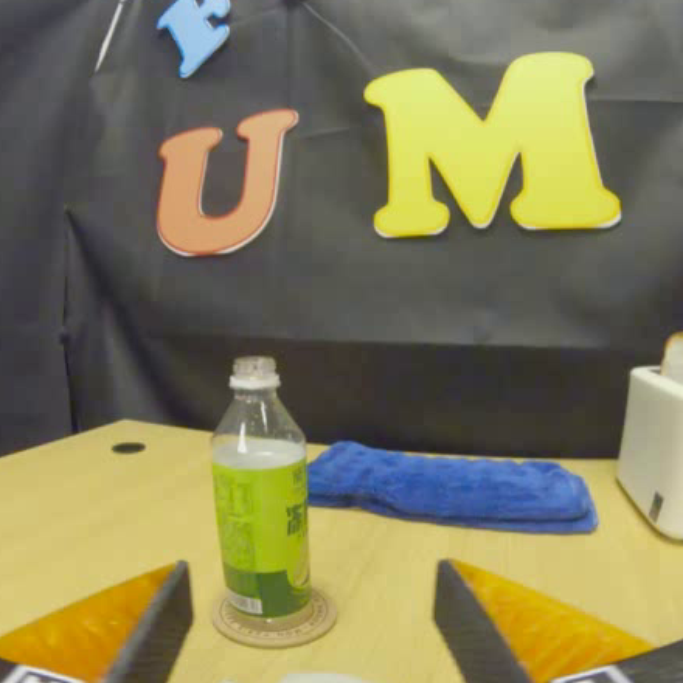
(1) depth from camera for the blue cloth at pixel column 454, row 491
[a] 50.5 centimeters
[b] 35.0 centimeters
[c] 72.8 centimeters
Solution: a
(2) What is the direct line distance between the blue cloth at pixel column 454, row 491 and the bottle at pixel column 260, row 441?
[a] 68.6 centimeters
[b] 14.2 centimeters
[c] 31.3 centimeters
Solution: c
(3) 4 centimeters: is the bottle at pixel column 260, row 441 wider than that?
[a] No
[b] Yes
Solution: b
(4) camera to the bottle at pixel column 260, row 441 distance pls
[a] 14.2 centimeters
[b] 27.6 centimeters
[c] 53.7 centimeters
Solution: b
